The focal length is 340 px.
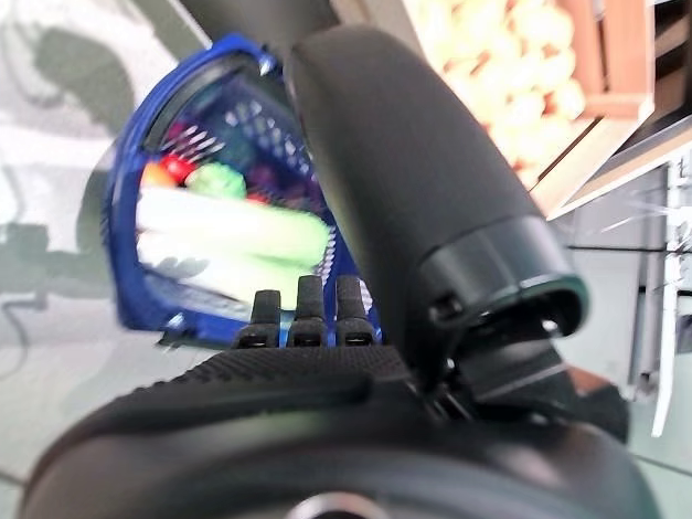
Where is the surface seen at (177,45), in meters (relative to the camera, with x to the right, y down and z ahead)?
(-0.292, -0.370, 0.569)

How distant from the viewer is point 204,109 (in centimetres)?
42.8

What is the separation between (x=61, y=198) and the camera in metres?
0.482

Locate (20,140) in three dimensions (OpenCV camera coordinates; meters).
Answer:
(-0.445, -0.162, 0.443)

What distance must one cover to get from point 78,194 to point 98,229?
0.186ft

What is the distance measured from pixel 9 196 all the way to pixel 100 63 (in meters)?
0.235

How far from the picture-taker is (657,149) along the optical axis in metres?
0.525

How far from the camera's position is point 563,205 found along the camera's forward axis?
1.724 ft

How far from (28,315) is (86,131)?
28.0 centimetres

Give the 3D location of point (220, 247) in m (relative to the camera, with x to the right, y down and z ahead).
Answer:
(-0.185, -0.017, 0.488)

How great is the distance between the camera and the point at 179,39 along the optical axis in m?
0.571

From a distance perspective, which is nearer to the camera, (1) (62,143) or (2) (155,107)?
(2) (155,107)

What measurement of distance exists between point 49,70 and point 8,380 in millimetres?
439

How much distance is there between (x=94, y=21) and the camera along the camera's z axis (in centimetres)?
48.5

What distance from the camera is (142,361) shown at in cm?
58.2

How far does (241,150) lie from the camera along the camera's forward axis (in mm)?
513

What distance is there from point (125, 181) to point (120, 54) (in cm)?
40.4

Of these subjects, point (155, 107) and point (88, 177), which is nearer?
point (155, 107)

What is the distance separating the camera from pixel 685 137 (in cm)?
50.9

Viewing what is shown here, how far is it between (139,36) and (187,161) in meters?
0.222

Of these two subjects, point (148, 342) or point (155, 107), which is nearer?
point (155, 107)
